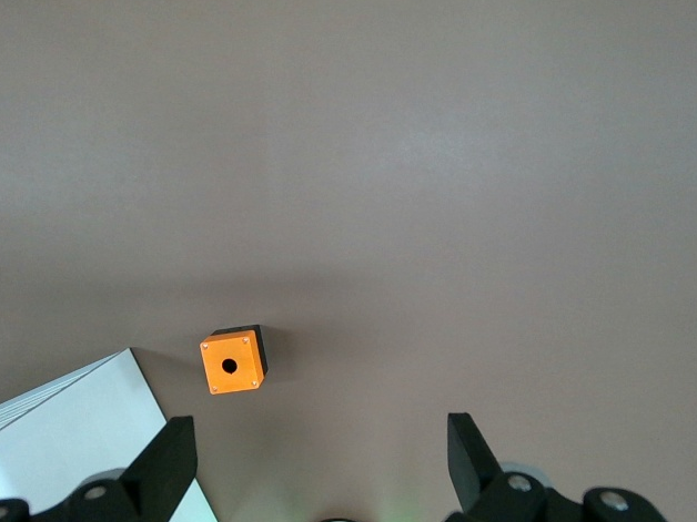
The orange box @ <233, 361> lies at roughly 0.617m from the camera.
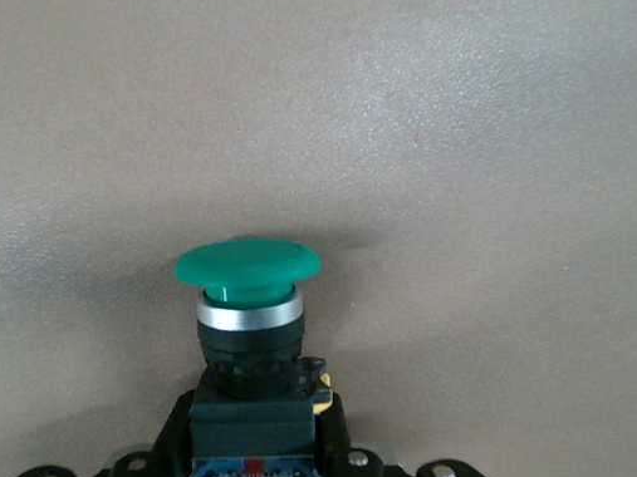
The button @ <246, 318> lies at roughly 0.124m from the camera.
